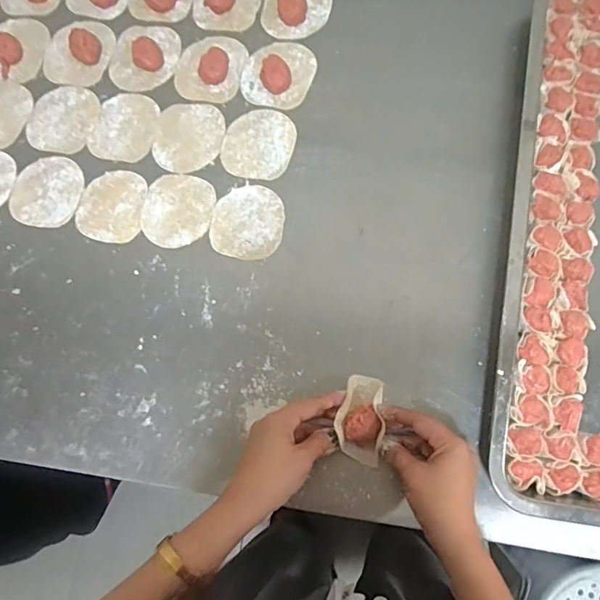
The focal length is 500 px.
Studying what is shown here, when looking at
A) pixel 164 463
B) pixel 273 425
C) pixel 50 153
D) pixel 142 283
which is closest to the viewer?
pixel 273 425

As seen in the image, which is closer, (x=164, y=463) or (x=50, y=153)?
(x=164, y=463)

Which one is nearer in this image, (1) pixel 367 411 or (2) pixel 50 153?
(1) pixel 367 411

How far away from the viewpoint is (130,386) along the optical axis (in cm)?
51.9

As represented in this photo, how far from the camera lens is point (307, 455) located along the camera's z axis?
42.1cm

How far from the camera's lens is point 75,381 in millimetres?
527

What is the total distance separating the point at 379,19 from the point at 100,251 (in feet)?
1.363

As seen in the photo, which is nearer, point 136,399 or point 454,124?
point 136,399

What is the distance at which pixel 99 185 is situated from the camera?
1.913 feet

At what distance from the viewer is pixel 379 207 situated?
1.808ft

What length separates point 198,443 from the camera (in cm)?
49.5

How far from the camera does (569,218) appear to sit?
1.599 feet

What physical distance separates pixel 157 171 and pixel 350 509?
416mm

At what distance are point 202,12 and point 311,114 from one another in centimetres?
18.9

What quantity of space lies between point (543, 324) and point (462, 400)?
106mm

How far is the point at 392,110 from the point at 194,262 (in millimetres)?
282

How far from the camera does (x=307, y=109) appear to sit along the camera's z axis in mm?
582

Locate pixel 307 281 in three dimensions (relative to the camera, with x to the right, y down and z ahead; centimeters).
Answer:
(0.9, -1.9, 53.0)

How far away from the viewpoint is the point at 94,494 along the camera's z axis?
985 millimetres

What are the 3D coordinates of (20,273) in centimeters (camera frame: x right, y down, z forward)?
(-30.3, -2.6, 56.6)

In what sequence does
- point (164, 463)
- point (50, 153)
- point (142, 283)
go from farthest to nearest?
1. point (50, 153)
2. point (142, 283)
3. point (164, 463)

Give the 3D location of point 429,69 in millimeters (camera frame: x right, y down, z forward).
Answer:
(151, -264, 588)

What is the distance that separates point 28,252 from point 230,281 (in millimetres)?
228
